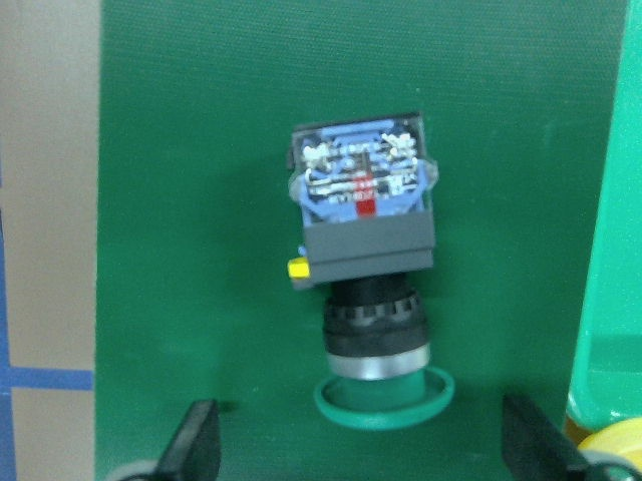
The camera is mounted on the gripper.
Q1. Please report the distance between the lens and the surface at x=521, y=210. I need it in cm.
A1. roughly 14.0 cm

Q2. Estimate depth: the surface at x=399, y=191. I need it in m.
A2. roughly 0.117 m

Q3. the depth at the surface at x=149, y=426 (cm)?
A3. roughly 14.5 cm

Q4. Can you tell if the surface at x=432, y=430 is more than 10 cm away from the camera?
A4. yep

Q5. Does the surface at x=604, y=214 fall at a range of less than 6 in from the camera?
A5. nope

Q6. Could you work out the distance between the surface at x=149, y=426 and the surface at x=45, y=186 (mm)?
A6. roughly 125 mm

